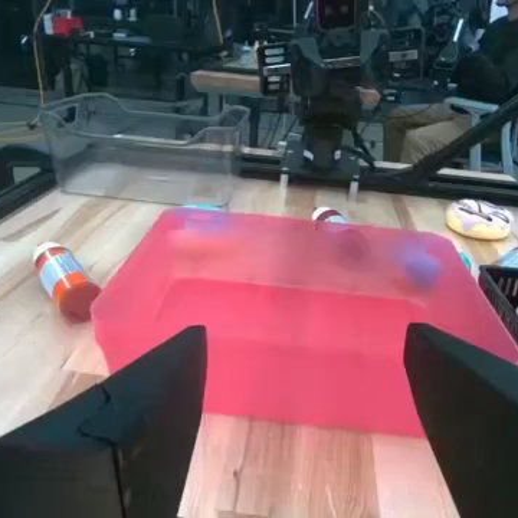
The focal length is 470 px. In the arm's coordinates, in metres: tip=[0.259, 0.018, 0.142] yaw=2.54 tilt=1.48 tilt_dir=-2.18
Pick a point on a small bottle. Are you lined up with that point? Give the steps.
Small bottle: pixel (71, 288)
Going straight down, the gripper lands: below the image
Offset right in the image ≈ -0.155 m
Offset up in the image ≈ 0.225 m
Image right, in the arm's axes = (cos(yaw), sin(yaw)) = (cos(2.54), sin(2.54)) = (-0.824, 0.566)
Image up, in the arm's axes = (-sin(yaw), cos(yaw)) = (-0.566, -0.824)
Move = offset right × image right + offset up × image up = -0.155 × (-0.824, 0.566) + 0.225 × (-0.566, -0.824) = (0.000, -0.273) m
Target = tip + move = (0.259, 0.018) + (0.000, -0.273) = (0.259, -0.255) m
Distance to move = √(0.000² + (-0.273)²) = 0.273 m
Lined up (within 0.02 m)? 0.273 ≥ 0.02, so no
